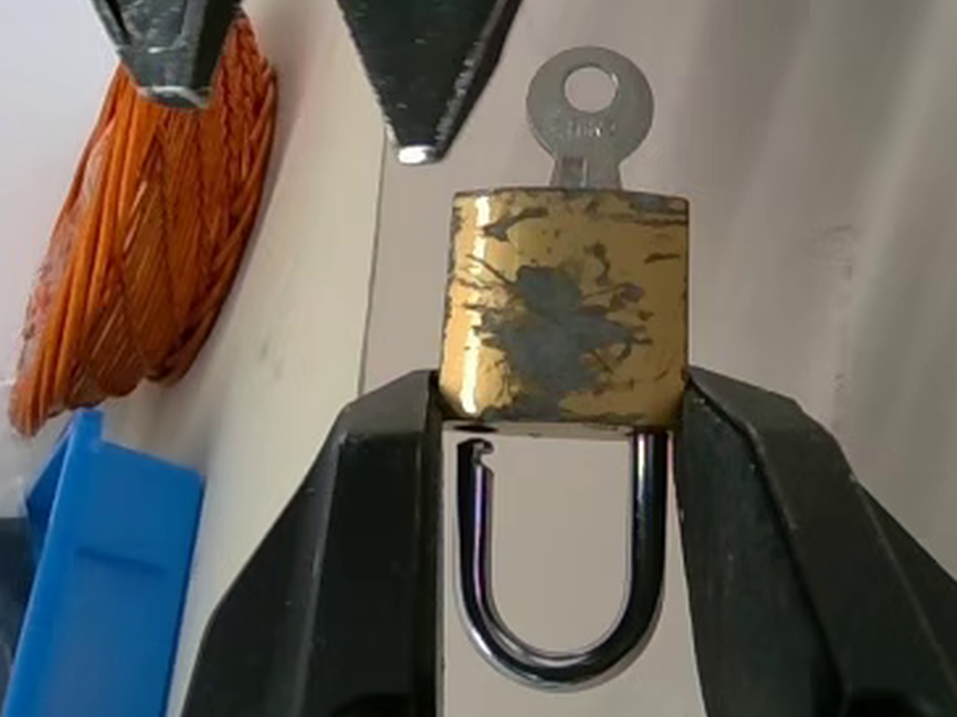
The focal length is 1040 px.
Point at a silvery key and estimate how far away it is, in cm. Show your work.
Pixel: (584, 122)
Endpoints: (527, 116), (653, 116)
Span in pixels = 653 - 527 = 126 px
True span ~ 1.3 cm
Depth = focal length * true span / span in pixels = 1040 * 1.3 / 126 = 10.7 cm
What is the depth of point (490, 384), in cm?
9.2
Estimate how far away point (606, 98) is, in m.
0.11
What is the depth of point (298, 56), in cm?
49.3
